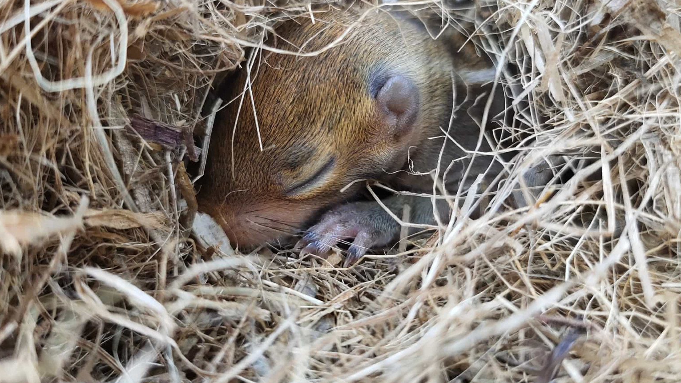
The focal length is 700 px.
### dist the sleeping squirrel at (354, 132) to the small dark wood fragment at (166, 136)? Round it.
0.03 metres

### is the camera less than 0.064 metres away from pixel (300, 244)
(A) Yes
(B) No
B

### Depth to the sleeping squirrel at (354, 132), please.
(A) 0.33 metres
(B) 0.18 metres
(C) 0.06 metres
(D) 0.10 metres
D

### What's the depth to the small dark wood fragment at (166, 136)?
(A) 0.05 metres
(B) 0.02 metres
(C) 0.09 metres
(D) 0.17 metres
C

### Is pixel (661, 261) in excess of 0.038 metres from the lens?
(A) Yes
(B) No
A

